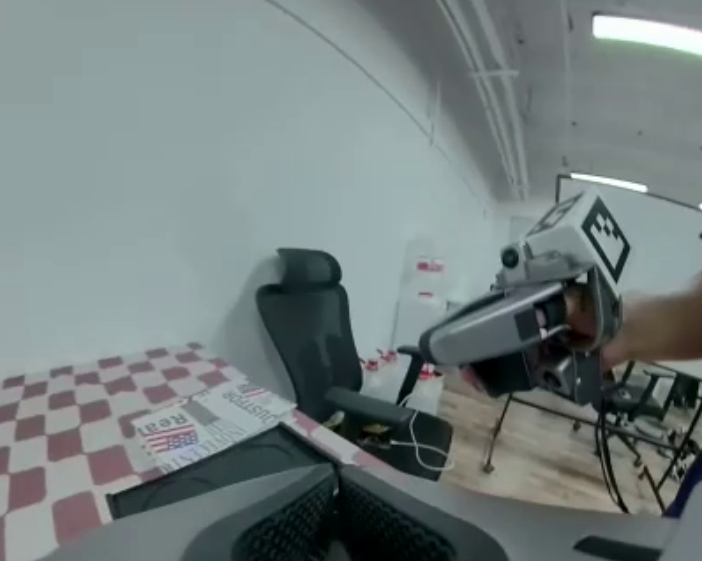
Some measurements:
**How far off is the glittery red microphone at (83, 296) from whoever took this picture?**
no glittery red microphone visible

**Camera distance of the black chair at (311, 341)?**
~100.9 centimeters

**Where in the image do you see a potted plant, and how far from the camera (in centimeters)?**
no potted plant visible

